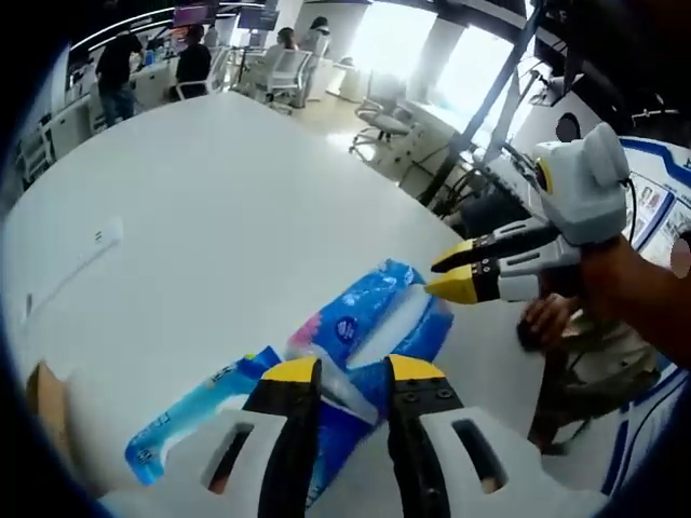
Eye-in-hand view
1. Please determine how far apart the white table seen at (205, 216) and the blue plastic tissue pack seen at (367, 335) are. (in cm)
23.8
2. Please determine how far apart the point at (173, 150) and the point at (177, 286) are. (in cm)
31.6
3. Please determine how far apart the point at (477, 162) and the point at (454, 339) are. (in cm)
37.8
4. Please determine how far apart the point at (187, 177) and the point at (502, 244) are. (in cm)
41.8
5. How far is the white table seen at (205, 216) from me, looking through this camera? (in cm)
24.0
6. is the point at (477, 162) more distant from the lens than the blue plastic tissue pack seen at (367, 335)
yes
